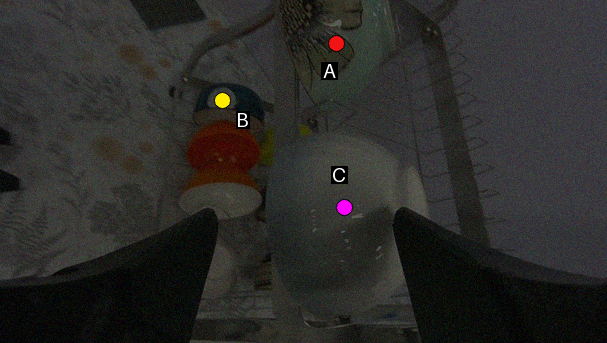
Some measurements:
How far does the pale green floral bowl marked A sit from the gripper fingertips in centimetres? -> 11.5
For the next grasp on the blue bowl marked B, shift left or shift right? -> left
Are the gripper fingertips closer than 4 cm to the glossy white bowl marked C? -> yes
